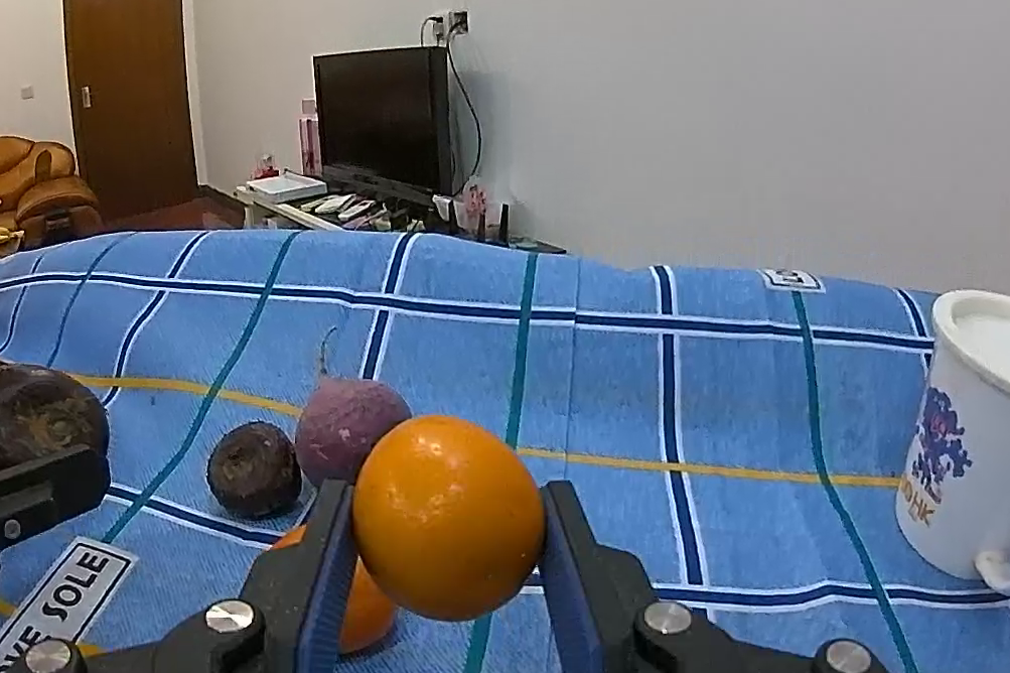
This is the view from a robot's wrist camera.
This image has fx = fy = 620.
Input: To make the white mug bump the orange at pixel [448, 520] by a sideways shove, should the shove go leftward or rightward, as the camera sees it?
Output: Leftward
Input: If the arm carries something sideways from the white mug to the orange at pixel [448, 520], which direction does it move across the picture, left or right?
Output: Left
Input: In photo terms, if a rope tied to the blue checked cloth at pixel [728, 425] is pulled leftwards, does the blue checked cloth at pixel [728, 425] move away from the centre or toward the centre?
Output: Toward the centre
